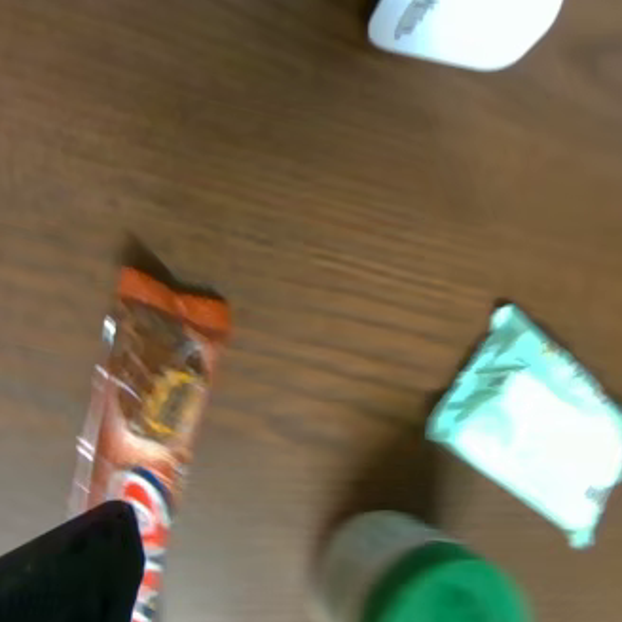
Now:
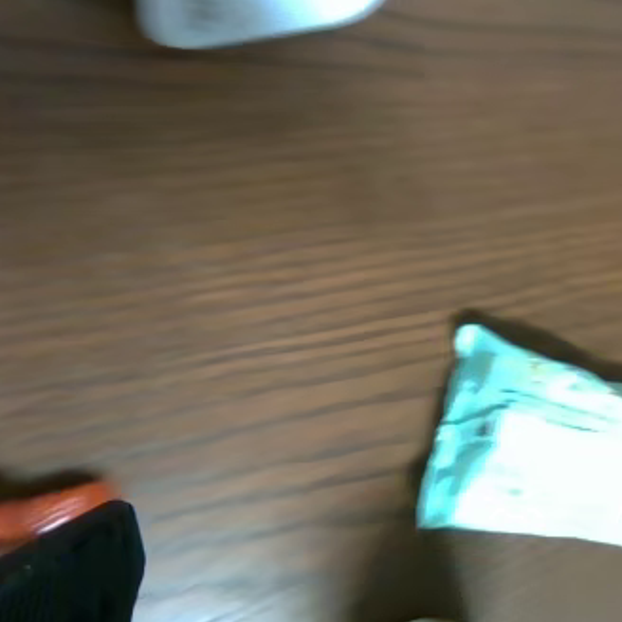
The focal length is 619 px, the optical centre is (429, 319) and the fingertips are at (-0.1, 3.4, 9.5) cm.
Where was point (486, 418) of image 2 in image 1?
[500, 373]
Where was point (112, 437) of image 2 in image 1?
[239, 278]
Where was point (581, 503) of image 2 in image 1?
[551, 470]
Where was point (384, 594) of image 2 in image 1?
[379, 483]
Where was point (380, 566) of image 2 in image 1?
[384, 459]
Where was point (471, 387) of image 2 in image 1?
[495, 350]
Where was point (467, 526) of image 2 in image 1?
[462, 452]
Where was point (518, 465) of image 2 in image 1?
[515, 418]
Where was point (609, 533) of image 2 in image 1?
[565, 507]
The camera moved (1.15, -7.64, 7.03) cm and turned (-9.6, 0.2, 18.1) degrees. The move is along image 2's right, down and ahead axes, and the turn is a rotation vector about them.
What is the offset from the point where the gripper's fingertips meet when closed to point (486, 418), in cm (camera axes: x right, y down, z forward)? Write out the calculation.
In image 1: (500, 373)
Lens distortion: small
Corrected for the turn = (500, 373) rotated by (9.6, -0.2, -18.1) degrees = (495, 246)
Parallax in y = 246 - 418 = -172 px
Pixels from centre = 246 - 319 = -73 px
Depth = (focal length × move down - pixels from centre × move ahead) / parallax = (619 × (-7.64) - (-73) × 7.03) / (-172) = (-4729.16 - (-513.19)) / (-172) = -4215.97 / (-172) = 24.5 cm
Right of the camera = (x - centre x) × depth / focal length = (486 - 429) × 24.5 / 619 = 2.3 cm
Down from the camera = (y - centre y) × depth / focal length = (418 - 319) × 24.5 / 619 = 3.9 cm
Offset = (right, down, depth) - fingertips = (2.3, 3.9, 24.5) - (-0.1, 3.4, 9.5) = (2.4, 0.5, 15.0) cm
Would closing now pinch that exact spot? no
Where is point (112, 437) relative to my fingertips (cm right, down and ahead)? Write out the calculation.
In image 1: (239, 278)
Lens distortion: small
Corrected for the turn = (239, 278) rotated by (9.6, -0.2, -18.1) degrees = (214, 237)
Parallax in y = 237 - 437 = -200 px
Pixels from centre = 237 - 319 = -82 px
Depth = (focal length × move down - pixels from centre × move ahead) / parallax = (619 × (-7.64) - (-82) × 7.03) / (-200) = (-4729.16 - (-576.46)) / (-200) = -4152.7 / (-200) = 20.8 cm
Right of the camera = (x - centre x) × depth / focal length = (112 - 429) × 20.8 / 619 = -10.7 cm
Down from the camera = (y - centre y) × depth / focal length = (437 - 319) × 20.8 / 619 = 4.0 cm
Offset = (right, down, depth) - fingertips = (-10.7, 4.0, 20.8) - (-0.1, 3.4, 9.5) = (-10.6, 0.6, 11.3) cm
Would closing now pinch that exact spot? no
